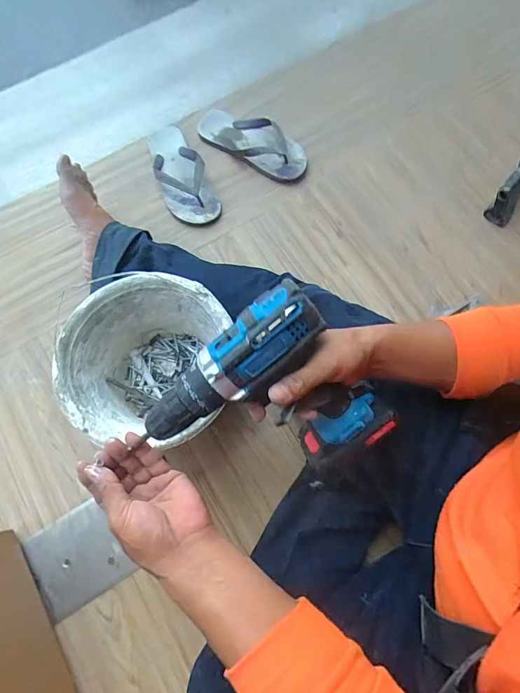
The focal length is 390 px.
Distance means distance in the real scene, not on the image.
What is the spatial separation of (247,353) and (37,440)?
49.2 cm

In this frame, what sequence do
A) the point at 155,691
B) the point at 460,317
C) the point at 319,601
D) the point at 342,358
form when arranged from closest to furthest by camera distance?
the point at 342,358
the point at 460,317
the point at 319,601
the point at 155,691

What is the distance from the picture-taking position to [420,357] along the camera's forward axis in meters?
0.410

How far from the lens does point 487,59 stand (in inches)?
34.30

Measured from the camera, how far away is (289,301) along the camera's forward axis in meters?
0.339

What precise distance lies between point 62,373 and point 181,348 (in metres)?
0.197

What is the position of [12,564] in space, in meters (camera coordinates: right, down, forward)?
(-0.346, 0.305, 0.552)

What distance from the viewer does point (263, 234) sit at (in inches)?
29.49

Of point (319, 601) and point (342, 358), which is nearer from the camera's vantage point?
point (342, 358)

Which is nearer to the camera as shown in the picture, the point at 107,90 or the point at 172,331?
the point at 172,331

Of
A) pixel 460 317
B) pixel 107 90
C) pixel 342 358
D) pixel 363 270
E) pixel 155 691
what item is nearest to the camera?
pixel 342 358

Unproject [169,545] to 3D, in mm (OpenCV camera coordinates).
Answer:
(-79, 175, 346)

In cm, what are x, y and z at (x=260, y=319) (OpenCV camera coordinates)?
(0.0, -2.4, 34.6)

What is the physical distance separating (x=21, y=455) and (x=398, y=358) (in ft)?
1.983

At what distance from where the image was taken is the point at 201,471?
0.619 metres

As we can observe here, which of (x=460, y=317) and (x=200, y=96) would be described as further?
(x=200, y=96)

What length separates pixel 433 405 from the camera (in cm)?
46.0

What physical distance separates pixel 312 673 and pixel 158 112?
95.8 cm

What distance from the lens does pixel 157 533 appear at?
34.8 cm

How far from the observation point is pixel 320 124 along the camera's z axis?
818 millimetres

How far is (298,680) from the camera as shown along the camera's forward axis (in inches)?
11.71

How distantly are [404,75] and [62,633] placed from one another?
3.915 feet

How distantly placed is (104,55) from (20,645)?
1061 mm
